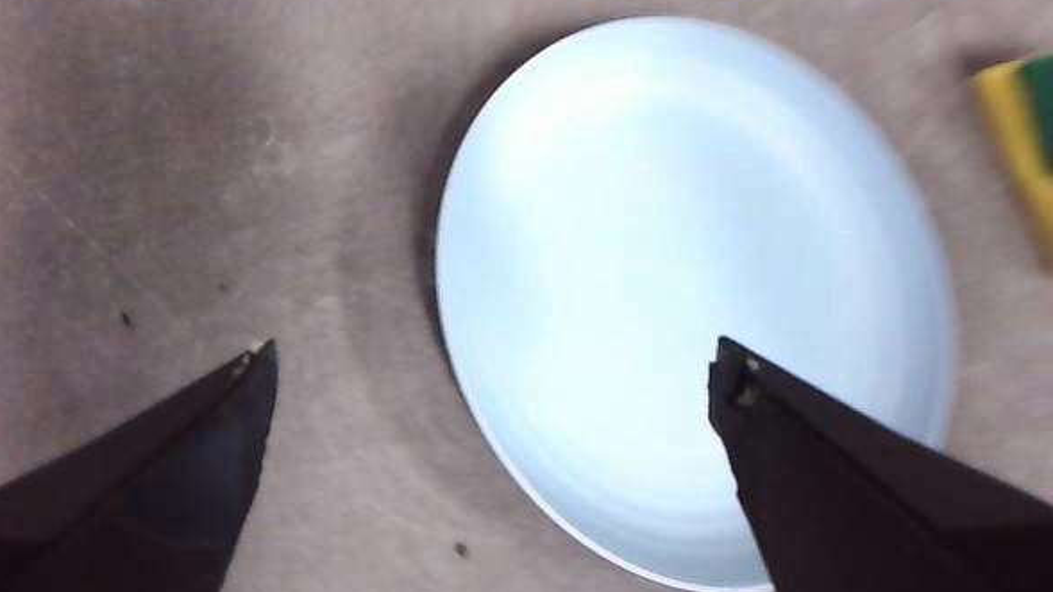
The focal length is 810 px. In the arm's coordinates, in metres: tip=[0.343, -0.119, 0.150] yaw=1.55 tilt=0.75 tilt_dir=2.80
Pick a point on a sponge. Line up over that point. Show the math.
Sponge: pixel (1025, 142)
Spot straight below the gripper: (374, 429)
Offset right in the picture ~ 0.285 m
Offset up in the picture ~ 0.128 m
Picture right, in the arm's axes = (cos(yaw), sin(yaw)) = (cos(1.55), sin(1.55)) = (0.021, 1.000)
Picture up, in the arm's axes = (-sin(yaw), cos(yaw)) = (-1.000, 0.021)
Move = offset right * picture right + offset up * picture up = 0.285 * (0.021, 1.000) + 0.128 * (-1.000, 0.021) = (-0.122, 0.288) m
Target = tip + move = (0.343, -0.119) + (-0.122, 0.288) = (0.221, 0.169) m
Distance to move = sqrt((-0.122)**2 + 0.288**2) = 0.313 m
Already lined up (within 0.02 m)? 0.313 >= 0.02, so no
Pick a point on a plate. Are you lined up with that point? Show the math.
Plate: pixel (696, 292)
Spot straight below the gripper: (374, 429)
Offset right in the picture ~ 0.117 m
Offset up in the picture ~ 0.050 m
Picture right, in the arm's axes = (cos(yaw), sin(yaw)) = (cos(1.55), sin(1.55)) = (0.021, 1.000)
Picture up, in the arm's axes = (-sin(yaw), cos(yaw)) = (-1.000, 0.021)
Move = offset right * picture right + offset up * picture up = 0.117 * (0.021, 1.000) + 0.050 * (-1.000, 0.021) = (-0.048, 0.118) m
Target = tip + move = (0.343, -0.119) + (-0.048, 0.118) = (0.295, -0.001) m
Distance to move = sqrt((-0.048)**2 + 0.118**2) = 0.127 m
Lined up (within 0.02 m)? 0.127 >= 0.02, so no
